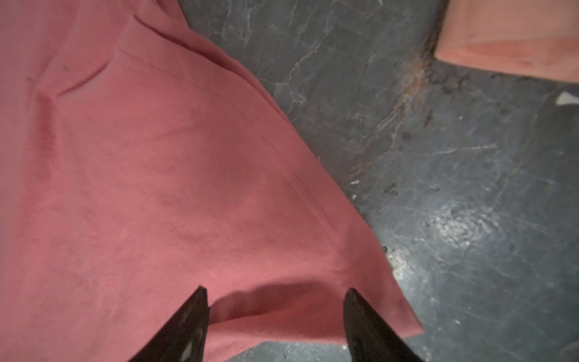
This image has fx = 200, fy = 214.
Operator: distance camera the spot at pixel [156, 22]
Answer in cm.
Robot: About 11.6 cm.
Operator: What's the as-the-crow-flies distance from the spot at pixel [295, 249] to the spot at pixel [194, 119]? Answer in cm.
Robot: About 9.4 cm.
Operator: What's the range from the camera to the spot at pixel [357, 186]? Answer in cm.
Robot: About 10.7 cm.
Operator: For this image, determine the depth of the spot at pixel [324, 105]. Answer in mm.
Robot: About 104 mm.
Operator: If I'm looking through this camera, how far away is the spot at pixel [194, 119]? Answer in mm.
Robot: About 121 mm.
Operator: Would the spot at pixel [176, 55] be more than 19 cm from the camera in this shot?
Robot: No.
